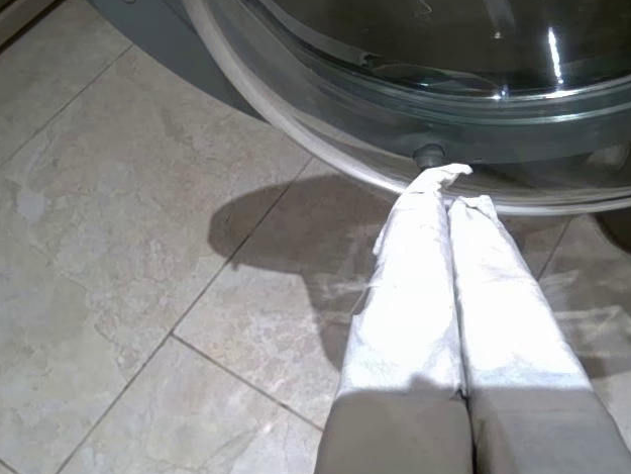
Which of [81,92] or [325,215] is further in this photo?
[81,92]

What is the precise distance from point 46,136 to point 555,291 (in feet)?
2.262

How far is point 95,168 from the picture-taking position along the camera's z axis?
89.5cm

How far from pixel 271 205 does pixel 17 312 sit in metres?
0.318

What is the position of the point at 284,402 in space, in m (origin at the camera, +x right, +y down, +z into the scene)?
(-0.034, 0.181, 0.731)

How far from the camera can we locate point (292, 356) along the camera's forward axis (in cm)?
75.6

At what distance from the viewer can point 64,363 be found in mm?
768

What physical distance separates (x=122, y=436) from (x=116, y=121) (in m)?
0.427

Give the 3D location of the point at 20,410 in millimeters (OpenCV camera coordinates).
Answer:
(-316, 187, 746)

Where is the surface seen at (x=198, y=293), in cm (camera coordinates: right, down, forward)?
(-13.7, 6.6, 80.0)

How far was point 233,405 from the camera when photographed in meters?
0.732

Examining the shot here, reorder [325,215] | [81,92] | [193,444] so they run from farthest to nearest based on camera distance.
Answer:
[81,92], [325,215], [193,444]

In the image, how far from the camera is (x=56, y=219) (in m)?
0.859

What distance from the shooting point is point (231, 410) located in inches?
28.73

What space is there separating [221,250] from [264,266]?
0.187 ft

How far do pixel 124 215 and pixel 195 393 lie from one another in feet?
0.829

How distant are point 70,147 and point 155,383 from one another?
0.356m

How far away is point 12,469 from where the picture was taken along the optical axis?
71.7 cm

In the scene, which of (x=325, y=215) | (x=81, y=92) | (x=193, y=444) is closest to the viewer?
(x=193, y=444)

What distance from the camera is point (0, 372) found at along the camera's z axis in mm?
768

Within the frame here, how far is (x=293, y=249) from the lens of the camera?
32.34 inches

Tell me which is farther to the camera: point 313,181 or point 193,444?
point 313,181

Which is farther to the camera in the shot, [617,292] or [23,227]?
[23,227]
